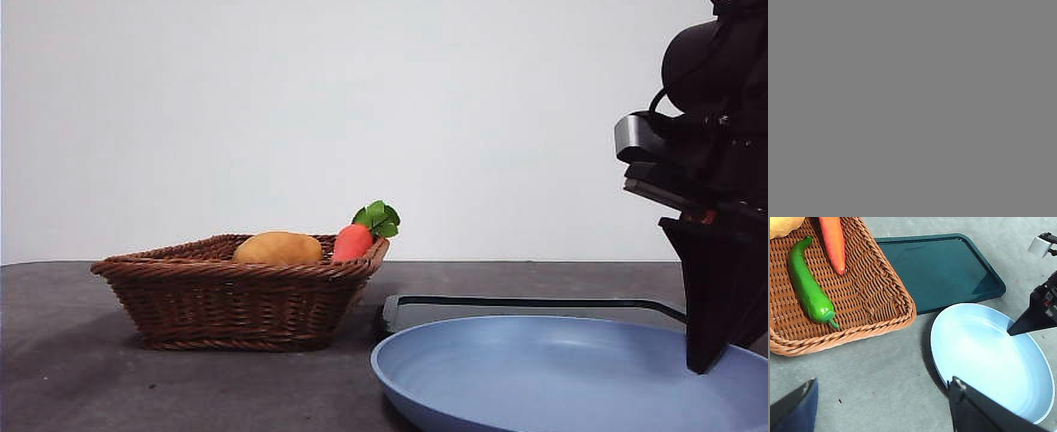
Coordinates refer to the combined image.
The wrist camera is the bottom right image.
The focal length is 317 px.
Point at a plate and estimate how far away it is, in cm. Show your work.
Pixel: (991, 358)
Opposite edges: (931, 331), (1054, 382)
Apparent size = √((1054 - 931)² + (382 - 331)²) = 133 px
Real size ≈ 19.1 cm
Distance = focal length · real size / apparent size = 317 · 19.1 / 133 = 45.5 cm
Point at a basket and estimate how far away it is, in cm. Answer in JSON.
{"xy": [886, 274], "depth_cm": 43.0}
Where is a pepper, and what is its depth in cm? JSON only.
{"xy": [808, 284], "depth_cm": 39.0}
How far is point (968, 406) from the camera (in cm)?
10.9
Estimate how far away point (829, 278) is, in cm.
44.8
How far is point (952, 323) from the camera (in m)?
0.496
